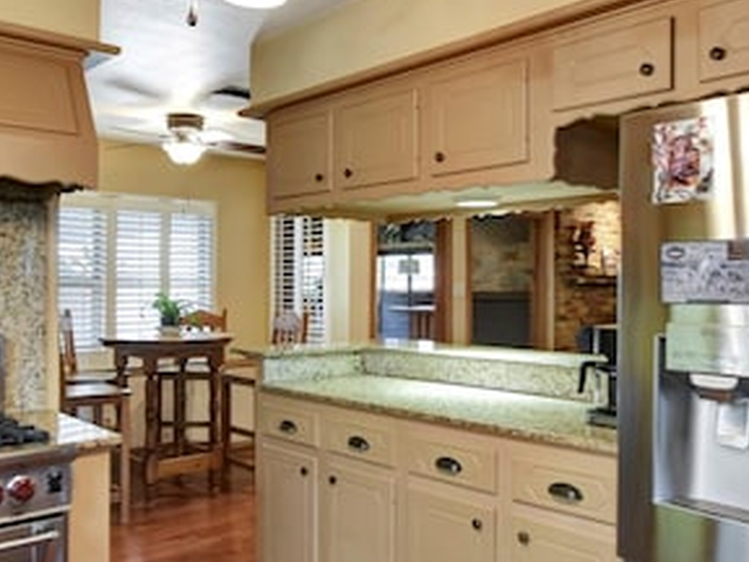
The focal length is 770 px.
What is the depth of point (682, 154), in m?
1.73
